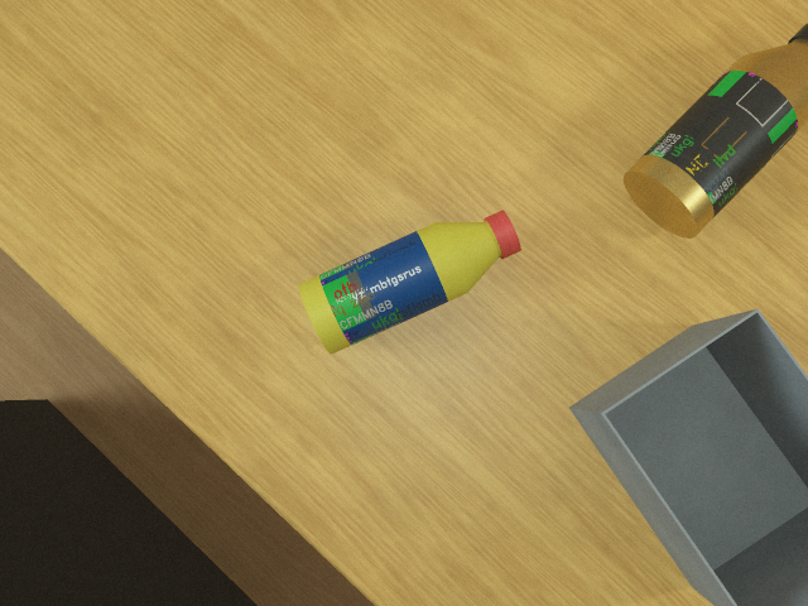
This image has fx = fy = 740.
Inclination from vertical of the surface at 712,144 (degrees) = 83
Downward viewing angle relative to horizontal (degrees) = 83
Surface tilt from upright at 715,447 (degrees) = 90
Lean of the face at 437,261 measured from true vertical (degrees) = 84
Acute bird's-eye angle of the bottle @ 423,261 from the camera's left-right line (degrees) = 24
